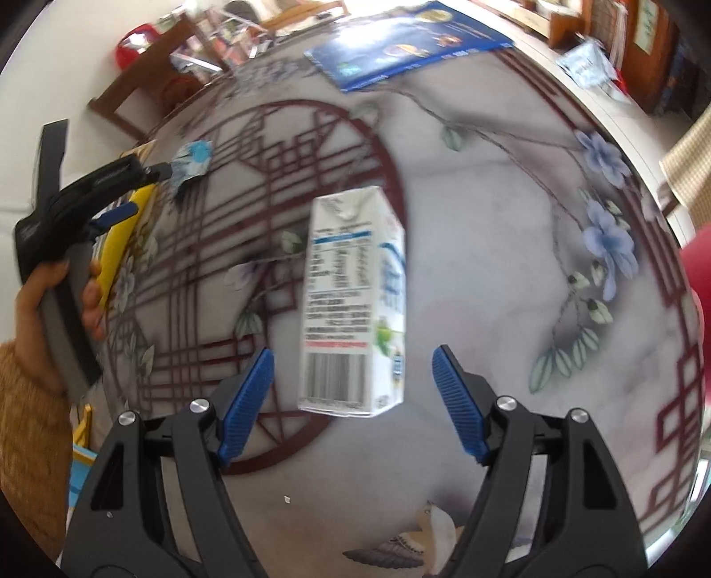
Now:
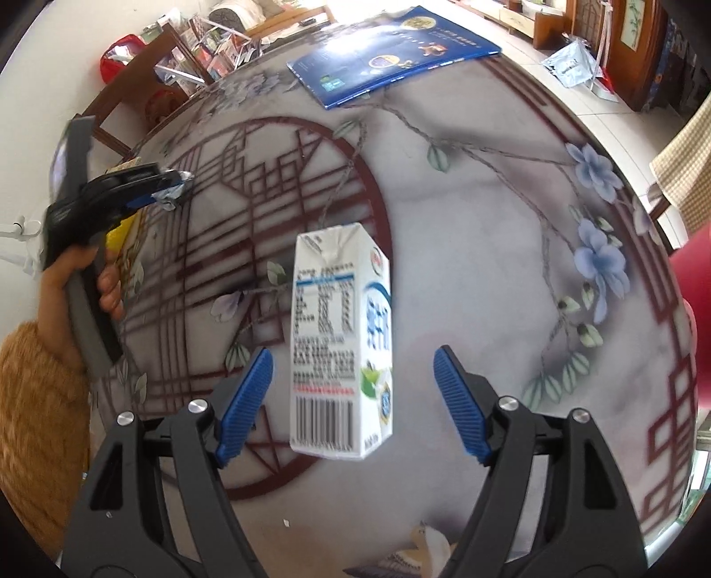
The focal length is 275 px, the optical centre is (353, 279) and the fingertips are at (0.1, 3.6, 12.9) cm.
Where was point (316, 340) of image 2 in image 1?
[331, 294]
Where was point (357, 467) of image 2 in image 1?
[364, 439]
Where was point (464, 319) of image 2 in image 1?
[475, 289]
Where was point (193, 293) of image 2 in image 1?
[207, 264]
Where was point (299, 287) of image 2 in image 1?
[316, 244]
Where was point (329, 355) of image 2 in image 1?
[344, 308]
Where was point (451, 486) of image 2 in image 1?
[460, 463]
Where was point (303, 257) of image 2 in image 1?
[321, 217]
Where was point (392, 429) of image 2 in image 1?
[402, 396]
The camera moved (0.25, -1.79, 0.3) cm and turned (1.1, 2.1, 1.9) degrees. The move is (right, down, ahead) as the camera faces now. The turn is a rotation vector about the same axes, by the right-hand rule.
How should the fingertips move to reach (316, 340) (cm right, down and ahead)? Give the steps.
In image 1: (331, 294)
Lens distortion: small
With the camera's turn undone = (331, 294) rotated by (-1.1, -2.1, -1.9) degrees = (321, 300)
Parallax in y = 300 - 340 = -40 px
Pixels from centre = 300 - 279 = 21 px
Depth = (focal length * move down - pixels from centre * move ahead) / parallax = (275 * (-1.79) - 21 * 0.3) / (-40) = (-492.25 - 6.3) / (-40) = -498.55 / (-40) = 12.5 cm
Right of the camera = (x - centre x) * depth / focal length = (316 - 353) * 12.5 / 275 = -1.7 cm
Down from the camera = (y - centre y) * depth / focal length = (340 - 279) * 12.5 / 275 = 2.8 cm
From the fingertips = (right, down, depth) - fingertips = (-1.7, 2.8, 12.5) - (0.1, 3.6, 12.9) = (-1.8, -0.8, -0.4) cm
If I closed now, would that point be between the fingertips? yes
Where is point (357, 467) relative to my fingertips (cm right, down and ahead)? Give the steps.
In image 1: (364, 439)
Lens distortion: too large to triangulate
Estimated depth ~ 14.4 cm
Right of the camera ~ 0.3 cm
Down from the camera ~ 11.9 cm
From the fingertips = (right, down, depth) - fingertips = (0.3, 11.9, 14.4) - (0.1, 3.6, 12.9) = (0.2, 8.3, 1.5) cm
If I closed now, would that point be between the fingertips? no
